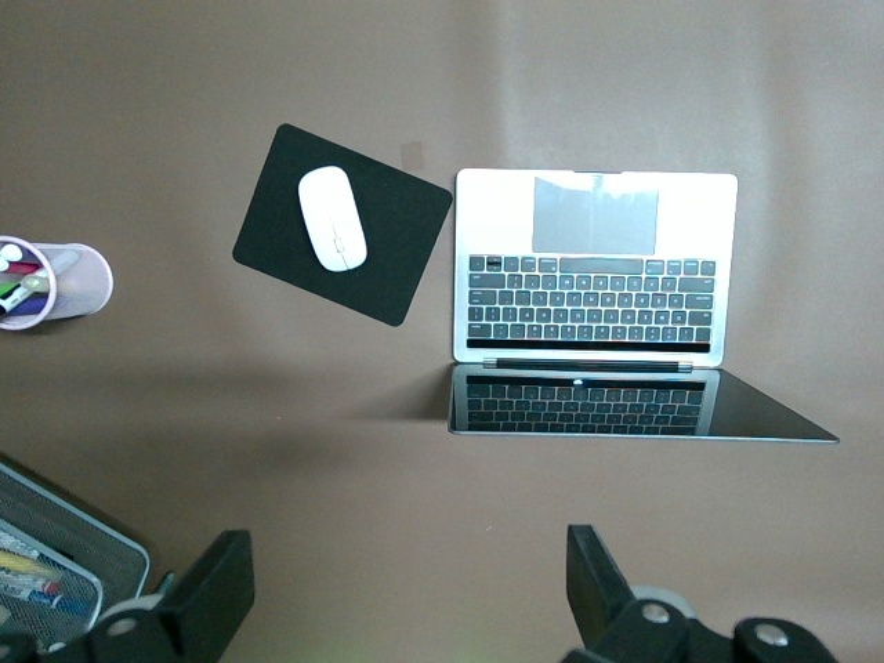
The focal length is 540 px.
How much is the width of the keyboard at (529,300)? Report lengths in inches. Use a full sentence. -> Width-wise, the keyboard at (529,300) comes in at 4.0 in.
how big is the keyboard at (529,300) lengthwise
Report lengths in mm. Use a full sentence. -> Measured end to end, the keyboard at (529,300) is approximately 270 mm.
